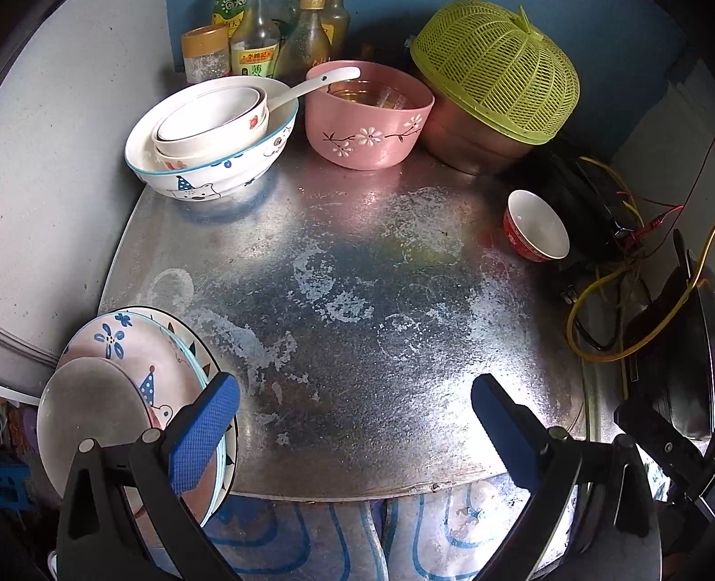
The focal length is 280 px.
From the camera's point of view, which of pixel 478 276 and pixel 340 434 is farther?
pixel 478 276

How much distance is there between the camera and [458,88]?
24.0 cm

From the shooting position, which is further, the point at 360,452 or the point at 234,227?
the point at 234,227

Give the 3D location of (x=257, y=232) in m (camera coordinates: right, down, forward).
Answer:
(-0.105, -0.061, 0.275)

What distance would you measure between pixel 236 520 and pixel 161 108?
44.9 centimetres

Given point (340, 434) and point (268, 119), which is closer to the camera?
point (340, 434)

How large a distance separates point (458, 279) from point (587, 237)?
250 millimetres

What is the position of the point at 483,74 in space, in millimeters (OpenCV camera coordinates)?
(136, -235, 210)

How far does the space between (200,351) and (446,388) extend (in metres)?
0.218

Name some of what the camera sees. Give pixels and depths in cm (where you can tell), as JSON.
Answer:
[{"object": "small red bowl", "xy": [535, 225], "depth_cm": 32.8}, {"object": "large white bowl", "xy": [214, 175], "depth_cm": 20.4}, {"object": "pink bowl", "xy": [368, 130], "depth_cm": 25.7}, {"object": "green basket", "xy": [495, 71]}]

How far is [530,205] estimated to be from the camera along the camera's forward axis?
32.2 centimetres

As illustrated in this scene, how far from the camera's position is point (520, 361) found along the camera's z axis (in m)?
0.265

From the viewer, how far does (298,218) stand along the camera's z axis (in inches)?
11.43

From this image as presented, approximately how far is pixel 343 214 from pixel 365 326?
0.129 meters

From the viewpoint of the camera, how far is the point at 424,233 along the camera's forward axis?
1.019ft

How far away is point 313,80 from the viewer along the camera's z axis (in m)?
0.222

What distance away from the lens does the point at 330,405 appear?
21.9 centimetres

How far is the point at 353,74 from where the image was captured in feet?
0.708
